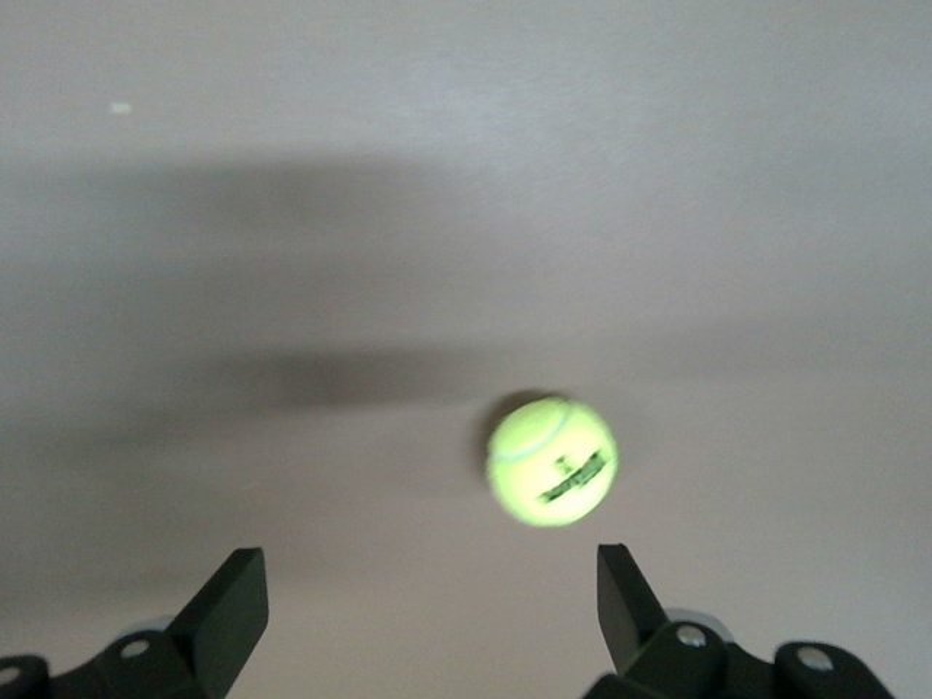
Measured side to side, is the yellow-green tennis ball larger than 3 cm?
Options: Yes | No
Yes
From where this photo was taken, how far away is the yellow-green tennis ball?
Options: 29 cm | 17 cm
29 cm
